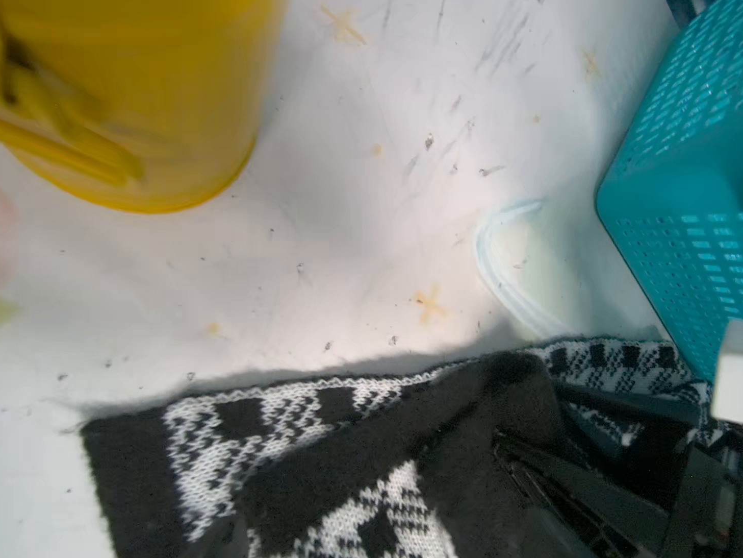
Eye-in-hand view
Which side of the teal basket located at column 742, row 188 do I nudge, right or left, so it ends up farther from the middle of the image?
Left.

Using clock directions with 12 straight ahead, is the teal basket located at column 742, row 188 nearer 3 o'clock or 9 o'clock for someone behind the camera facing the same way?
3 o'clock.

